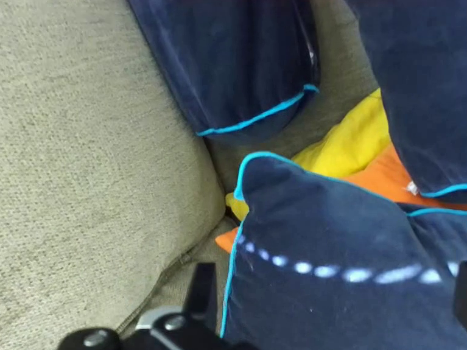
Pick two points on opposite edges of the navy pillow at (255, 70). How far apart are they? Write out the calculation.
Real size ~ 16.8 cm
Edge pixels: (161, 70), (319, 70)
Size in pixels = 319 - 161 = 158 px
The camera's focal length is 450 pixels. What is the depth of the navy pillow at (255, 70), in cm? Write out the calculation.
Depth = focal length * real size / size in pixels = 450 * 16.8 / 158 = 47.8 cm
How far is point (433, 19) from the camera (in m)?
0.324
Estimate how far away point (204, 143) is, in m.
0.568
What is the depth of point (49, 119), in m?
0.347
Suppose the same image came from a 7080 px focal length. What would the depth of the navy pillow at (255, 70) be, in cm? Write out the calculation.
Depth = focal length * real size / size in pixels = 7080 * 16.8 / 158 = 752.8 cm
